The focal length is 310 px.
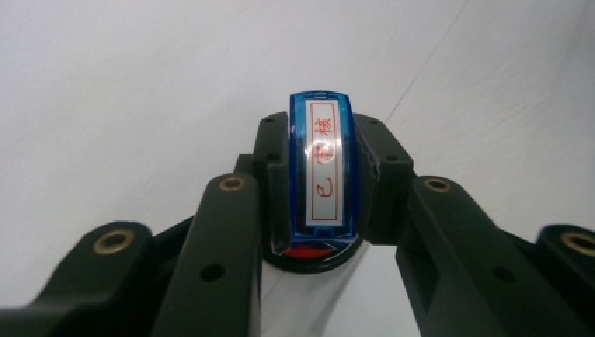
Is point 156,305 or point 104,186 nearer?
point 156,305

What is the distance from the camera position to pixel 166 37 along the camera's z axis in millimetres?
182

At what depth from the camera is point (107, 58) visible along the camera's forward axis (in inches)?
6.70

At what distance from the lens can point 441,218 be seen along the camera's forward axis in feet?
0.220

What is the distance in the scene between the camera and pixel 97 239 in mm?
62

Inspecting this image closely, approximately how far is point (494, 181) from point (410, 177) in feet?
0.457

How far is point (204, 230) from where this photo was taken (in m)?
0.063

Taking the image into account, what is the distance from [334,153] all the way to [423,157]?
106 mm

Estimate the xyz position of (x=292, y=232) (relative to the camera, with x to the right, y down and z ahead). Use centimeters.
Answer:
(-0.2, 2.1, 10.2)

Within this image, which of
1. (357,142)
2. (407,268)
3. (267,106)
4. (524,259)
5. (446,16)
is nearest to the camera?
(524,259)

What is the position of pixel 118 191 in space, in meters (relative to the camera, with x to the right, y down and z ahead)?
(-0.086, 0.011, 0.145)

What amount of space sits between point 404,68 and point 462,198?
0.524 ft

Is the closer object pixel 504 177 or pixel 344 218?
pixel 344 218

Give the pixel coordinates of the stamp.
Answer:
(323, 172)

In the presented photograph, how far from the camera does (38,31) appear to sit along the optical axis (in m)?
0.168

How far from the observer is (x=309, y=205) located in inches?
3.96

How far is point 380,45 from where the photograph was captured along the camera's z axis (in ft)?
0.700

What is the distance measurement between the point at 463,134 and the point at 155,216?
19.0 cm
